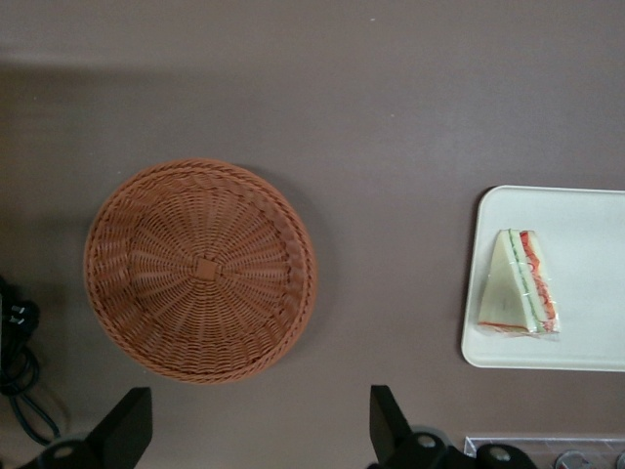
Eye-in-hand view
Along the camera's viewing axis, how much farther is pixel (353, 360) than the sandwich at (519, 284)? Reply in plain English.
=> Roughly 3.4 inches.
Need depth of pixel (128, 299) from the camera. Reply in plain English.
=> It's 20.2 inches away.
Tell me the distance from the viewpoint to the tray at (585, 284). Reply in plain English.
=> Approximately 21.4 inches.
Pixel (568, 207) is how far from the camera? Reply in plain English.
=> Looks like 20.6 inches.
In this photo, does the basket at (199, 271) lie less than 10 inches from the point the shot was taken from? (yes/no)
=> No.
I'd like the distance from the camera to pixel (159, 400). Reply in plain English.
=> 22.3 inches.
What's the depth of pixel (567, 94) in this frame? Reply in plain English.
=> 19.6 inches, roughly.
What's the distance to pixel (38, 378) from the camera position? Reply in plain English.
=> Looks like 21.8 inches.
